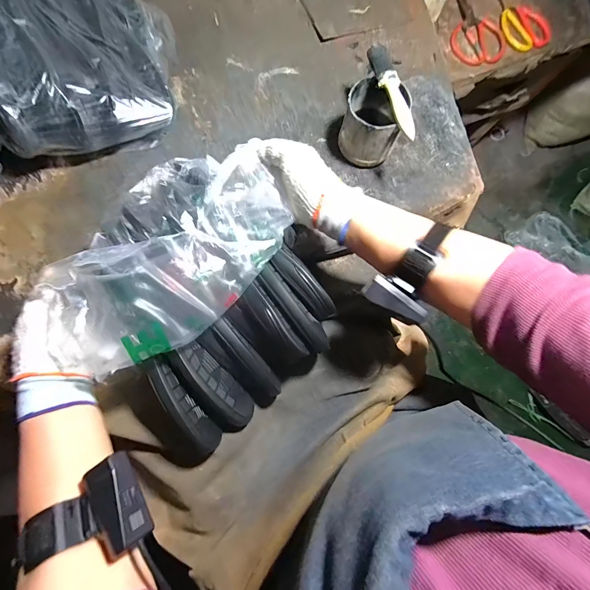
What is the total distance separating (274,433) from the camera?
1.471 feet

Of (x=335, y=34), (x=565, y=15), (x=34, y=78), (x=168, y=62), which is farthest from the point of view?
(x=565, y=15)

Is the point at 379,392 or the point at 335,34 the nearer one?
the point at 379,392

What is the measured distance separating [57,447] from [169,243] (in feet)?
0.747

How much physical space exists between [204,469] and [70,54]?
0.594 metres

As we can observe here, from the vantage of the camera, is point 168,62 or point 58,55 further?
point 168,62

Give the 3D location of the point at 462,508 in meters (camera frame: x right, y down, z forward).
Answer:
(0.097, 0.124, 0.174)

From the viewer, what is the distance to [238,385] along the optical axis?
16.07 inches

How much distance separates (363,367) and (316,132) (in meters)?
0.395

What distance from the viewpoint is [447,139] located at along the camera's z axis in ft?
1.703

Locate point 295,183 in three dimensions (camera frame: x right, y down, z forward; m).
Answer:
(0.000, -0.132, 0.355)

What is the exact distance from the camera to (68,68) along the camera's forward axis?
403 mm

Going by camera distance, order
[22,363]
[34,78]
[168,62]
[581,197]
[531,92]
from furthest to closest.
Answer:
[581,197] → [531,92] → [168,62] → [34,78] → [22,363]

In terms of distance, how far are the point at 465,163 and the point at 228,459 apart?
0.594 m

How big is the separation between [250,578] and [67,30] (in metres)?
0.756

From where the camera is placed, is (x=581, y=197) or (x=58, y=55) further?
(x=581, y=197)

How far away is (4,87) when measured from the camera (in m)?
0.369

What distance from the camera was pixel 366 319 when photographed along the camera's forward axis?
477 millimetres

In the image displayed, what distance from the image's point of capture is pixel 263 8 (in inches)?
21.91

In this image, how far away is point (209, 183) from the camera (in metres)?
0.351

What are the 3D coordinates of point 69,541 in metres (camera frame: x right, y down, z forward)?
(-0.177, 0.194, 0.231)

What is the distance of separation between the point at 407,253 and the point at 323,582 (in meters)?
0.282

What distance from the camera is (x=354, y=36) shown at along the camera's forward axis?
556 millimetres
